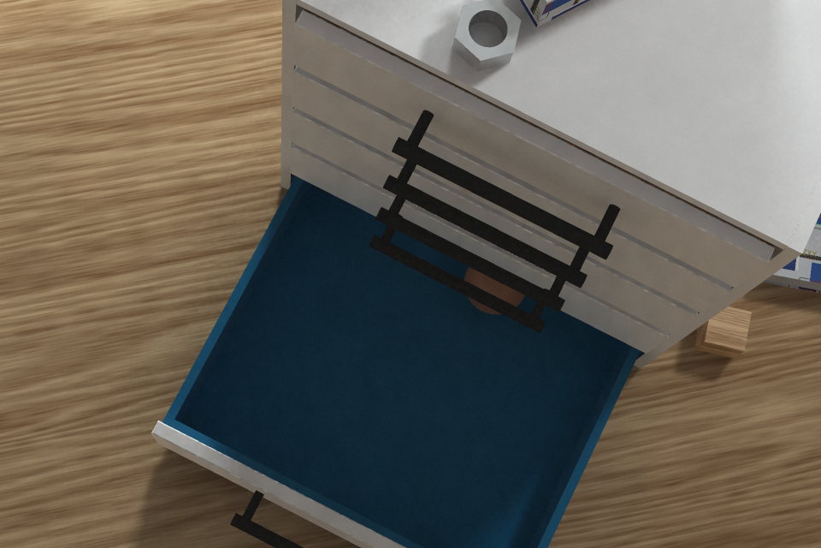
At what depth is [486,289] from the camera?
1401 mm

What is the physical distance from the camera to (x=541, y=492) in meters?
1.418

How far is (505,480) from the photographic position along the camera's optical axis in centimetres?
141.8

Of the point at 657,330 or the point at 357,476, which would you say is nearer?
the point at 657,330

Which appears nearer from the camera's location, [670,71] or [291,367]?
[670,71]

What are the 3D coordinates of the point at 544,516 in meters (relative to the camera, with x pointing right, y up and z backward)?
(0.118, -0.214, -1.402)

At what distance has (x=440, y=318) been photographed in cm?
144.5

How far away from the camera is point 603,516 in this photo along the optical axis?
1.431 meters

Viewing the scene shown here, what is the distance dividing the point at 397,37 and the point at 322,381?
1.564 ft

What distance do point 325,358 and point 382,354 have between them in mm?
52

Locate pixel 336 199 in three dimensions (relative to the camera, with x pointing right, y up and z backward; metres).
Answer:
(-0.068, 0.069, -1.461)

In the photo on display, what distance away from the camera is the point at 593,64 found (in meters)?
1.030

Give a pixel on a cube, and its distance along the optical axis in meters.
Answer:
(724,333), 1.438 meters

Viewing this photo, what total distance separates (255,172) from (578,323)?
1.079 feet

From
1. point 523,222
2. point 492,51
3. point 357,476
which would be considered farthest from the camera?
point 357,476

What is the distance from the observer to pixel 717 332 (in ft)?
4.718

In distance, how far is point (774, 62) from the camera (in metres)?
1.041

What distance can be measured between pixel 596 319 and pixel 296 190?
0.939 ft
